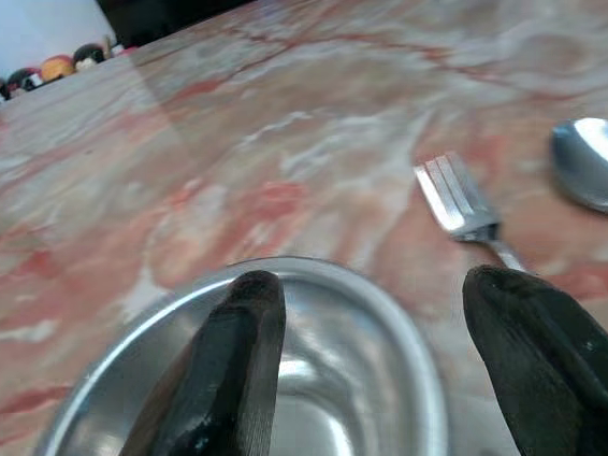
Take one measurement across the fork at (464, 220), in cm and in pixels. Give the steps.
Real size ≈ 2.5 cm
Edge pixels: (447, 232), (489, 205)
Size in pixels = √((489 - 447)² + (232 - 205)²) = 50 px
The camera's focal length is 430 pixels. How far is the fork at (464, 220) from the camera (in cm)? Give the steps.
Distance = focal length · real size / size in pixels = 430 · 2.5 / 50 = 21.5 cm
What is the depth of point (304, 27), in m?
0.54
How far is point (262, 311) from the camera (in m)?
0.08
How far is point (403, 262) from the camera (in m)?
0.20
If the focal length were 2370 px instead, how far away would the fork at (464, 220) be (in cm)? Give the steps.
Distance = focal length · real size / size in pixels = 2370 · 2.5 / 50 = 118.5 cm
